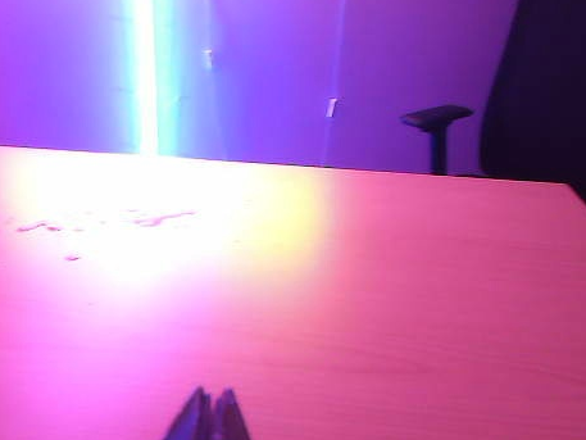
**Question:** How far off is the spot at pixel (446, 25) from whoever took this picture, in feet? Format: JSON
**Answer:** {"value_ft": 5.7}

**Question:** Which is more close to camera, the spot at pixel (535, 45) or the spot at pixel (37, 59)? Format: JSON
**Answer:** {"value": "spot at pixel (535, 45)"}

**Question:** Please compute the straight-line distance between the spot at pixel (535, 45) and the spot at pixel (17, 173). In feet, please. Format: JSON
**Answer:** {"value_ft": 4.3}

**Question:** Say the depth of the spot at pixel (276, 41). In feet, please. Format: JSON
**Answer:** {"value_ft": 5.9}

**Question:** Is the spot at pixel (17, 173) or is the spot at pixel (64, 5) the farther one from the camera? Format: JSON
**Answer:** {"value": "spot at pixel (64, 5)"}

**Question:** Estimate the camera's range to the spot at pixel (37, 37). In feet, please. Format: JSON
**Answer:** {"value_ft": 6.1}

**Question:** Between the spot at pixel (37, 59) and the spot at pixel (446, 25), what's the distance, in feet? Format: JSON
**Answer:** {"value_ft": 4.3}

